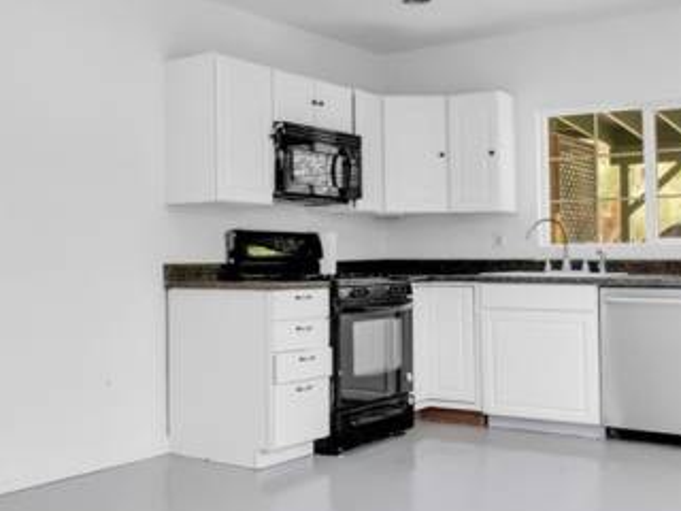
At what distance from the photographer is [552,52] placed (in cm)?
649

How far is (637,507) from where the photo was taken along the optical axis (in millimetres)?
4085

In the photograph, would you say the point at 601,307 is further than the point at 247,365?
Yes

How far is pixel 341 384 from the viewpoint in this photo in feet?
16.8

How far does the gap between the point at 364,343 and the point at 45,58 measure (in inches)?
91.0

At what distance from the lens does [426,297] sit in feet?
20.4

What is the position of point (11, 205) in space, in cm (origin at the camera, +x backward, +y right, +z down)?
(-408, -147, -23)

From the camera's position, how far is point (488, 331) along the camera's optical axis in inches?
234

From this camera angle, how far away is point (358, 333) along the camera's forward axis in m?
5.30

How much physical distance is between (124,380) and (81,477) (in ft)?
1.88

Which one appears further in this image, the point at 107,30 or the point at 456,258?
the point at 456,258

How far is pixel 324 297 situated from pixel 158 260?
90cm

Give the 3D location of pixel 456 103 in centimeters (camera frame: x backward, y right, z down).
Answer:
(-647, 72, -98)

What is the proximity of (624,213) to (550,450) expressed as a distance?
1.81 metres

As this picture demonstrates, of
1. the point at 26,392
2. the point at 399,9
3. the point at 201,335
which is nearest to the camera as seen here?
the point at 26,392

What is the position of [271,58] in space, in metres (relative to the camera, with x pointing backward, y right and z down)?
(-5.86, -0.44, -1.20)

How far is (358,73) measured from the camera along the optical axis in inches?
269

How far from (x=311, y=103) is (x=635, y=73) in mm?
2029

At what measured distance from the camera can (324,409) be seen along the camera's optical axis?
5031 millimetres

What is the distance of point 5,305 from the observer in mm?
4030

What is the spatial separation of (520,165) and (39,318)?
3572 mm

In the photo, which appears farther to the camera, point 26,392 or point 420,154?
point 420,154

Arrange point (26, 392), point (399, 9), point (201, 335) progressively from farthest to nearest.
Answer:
point (399, 9) > point (201, 335) > point (26, 392)
